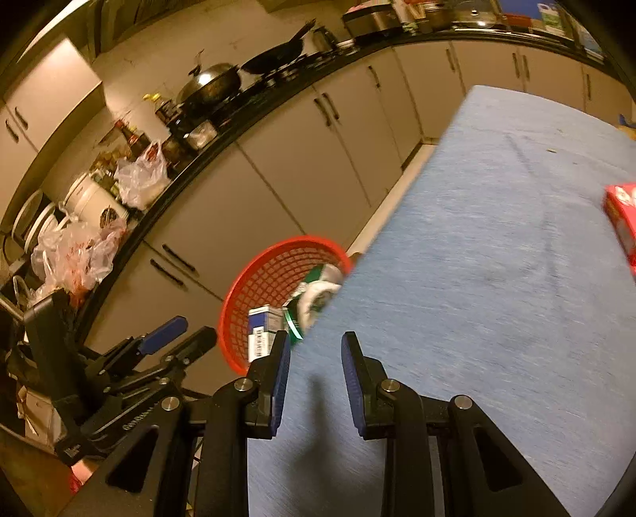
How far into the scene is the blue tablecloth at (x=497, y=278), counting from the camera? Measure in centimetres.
13.3 centimetres

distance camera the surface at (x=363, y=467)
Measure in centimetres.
10.9 centimetres

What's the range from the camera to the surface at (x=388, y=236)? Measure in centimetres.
19.6 centimetres

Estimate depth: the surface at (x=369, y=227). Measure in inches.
47.5 inches

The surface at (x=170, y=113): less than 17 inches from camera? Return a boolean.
false

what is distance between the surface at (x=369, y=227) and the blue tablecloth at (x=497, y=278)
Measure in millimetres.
1113 millimetres

